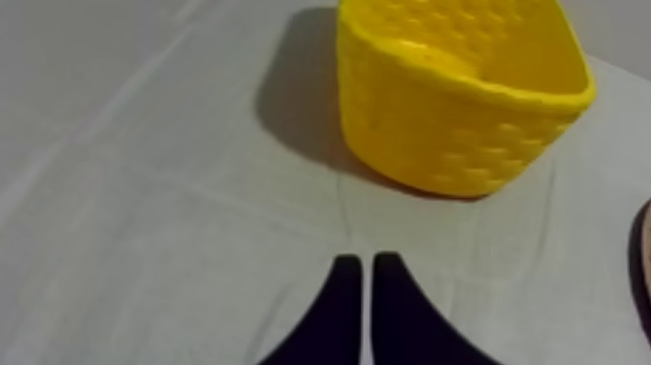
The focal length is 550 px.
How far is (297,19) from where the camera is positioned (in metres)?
0.54

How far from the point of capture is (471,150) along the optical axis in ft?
1.17

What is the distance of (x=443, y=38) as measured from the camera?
1.747 feet

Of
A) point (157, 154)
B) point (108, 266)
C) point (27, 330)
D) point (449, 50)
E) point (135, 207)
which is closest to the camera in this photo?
point (27, 330)

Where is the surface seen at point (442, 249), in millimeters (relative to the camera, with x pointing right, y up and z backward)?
(80, -47, -372)

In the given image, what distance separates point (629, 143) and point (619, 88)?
11.1 centimetres

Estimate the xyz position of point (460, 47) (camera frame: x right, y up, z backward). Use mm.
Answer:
(136, 137, -532)

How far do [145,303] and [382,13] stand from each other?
0.35m

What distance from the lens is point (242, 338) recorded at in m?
0.29

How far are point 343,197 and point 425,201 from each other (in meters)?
0.06

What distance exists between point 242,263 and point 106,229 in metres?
0.09

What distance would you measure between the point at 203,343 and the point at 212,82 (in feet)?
0.76

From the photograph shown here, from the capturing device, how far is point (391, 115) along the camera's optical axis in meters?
0.35

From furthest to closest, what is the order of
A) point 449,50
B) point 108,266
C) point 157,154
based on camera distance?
point 449,50 → point 157,154 → point 108,266

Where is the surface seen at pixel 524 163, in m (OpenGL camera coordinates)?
(0.143, 0.013, -0.378)

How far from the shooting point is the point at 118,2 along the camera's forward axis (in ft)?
1.64

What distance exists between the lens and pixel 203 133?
1.314ft

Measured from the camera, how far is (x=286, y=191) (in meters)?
0.38

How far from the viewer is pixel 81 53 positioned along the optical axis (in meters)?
0.43

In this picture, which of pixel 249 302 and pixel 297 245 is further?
pixel 297 245

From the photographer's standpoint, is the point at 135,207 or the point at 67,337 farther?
the point at 135,207

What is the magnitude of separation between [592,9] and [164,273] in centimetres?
57.9

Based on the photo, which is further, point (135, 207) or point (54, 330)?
point (135, 207)
